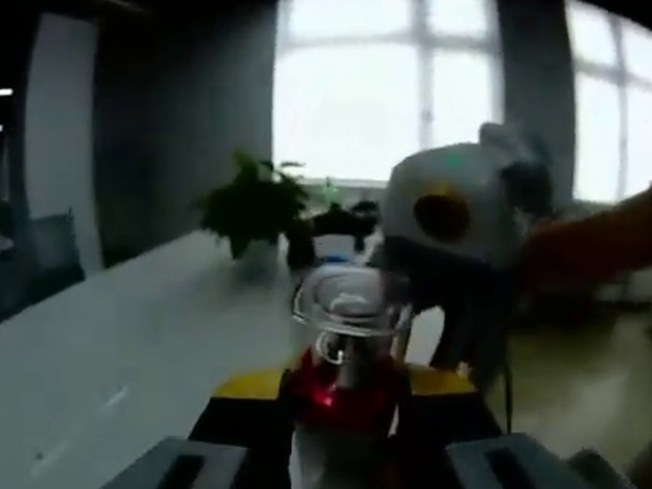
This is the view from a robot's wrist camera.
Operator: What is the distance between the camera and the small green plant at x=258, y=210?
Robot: 89.2 cm.
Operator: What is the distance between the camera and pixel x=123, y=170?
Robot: 258.3 cm.
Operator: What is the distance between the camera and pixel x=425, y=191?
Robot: 13.1 cm.
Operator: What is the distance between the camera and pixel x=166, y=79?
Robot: 224.8 cm.
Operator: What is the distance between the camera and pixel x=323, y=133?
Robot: 220.3 cm.
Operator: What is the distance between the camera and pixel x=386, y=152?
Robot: 214.9 cm.
